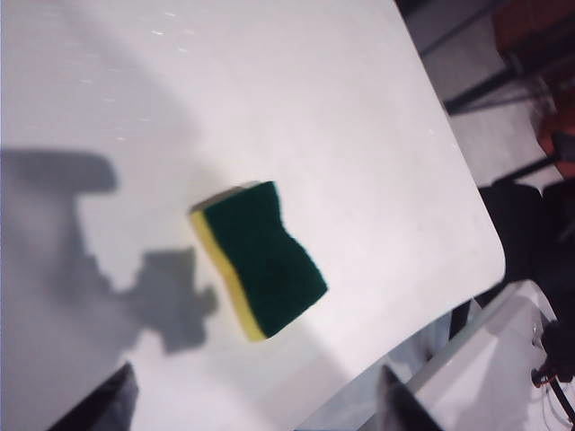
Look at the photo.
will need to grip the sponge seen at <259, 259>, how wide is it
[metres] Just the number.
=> 0.064
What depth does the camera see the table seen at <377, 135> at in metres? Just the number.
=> 0.457
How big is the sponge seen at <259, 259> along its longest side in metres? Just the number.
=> 0.112
